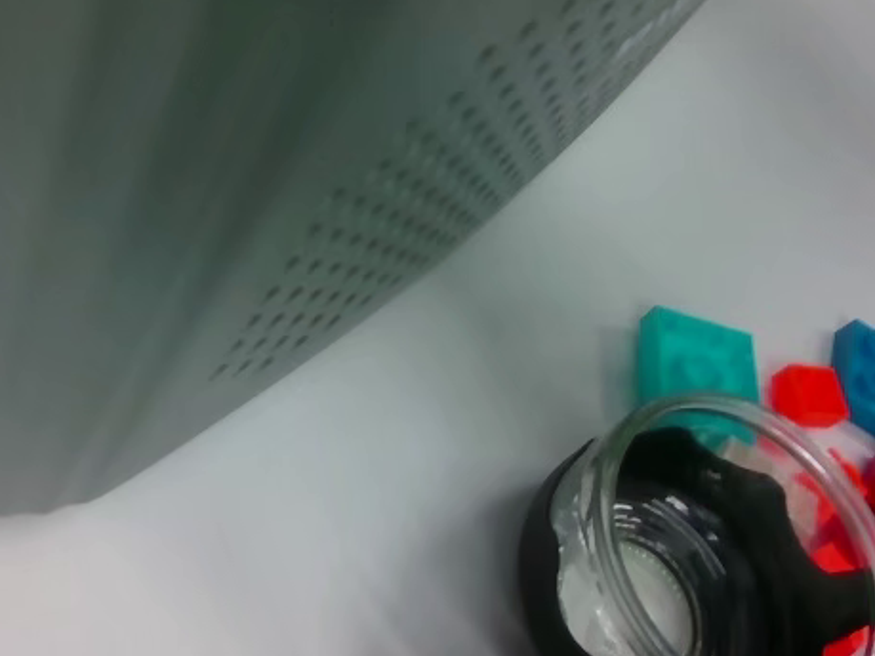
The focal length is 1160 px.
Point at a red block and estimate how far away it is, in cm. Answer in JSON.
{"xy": [807, 395], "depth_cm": 32.8}
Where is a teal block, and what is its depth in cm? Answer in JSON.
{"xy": [689, 357], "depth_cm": 32.1}
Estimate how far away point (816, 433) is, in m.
0.34
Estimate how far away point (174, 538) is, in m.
0.26
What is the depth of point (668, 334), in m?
0.32
